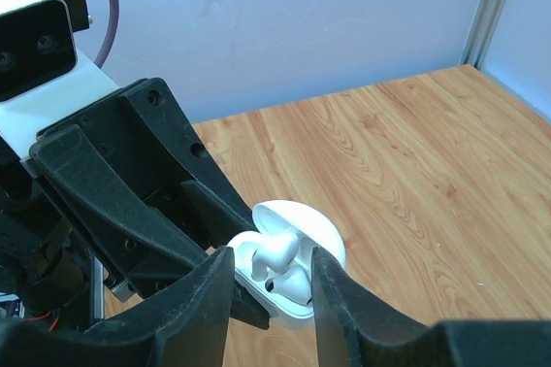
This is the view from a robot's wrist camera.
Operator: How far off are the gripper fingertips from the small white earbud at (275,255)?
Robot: About 0.2 cm from the small white earbud at (275,255).
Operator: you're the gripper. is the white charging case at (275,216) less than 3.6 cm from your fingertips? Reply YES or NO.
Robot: YES
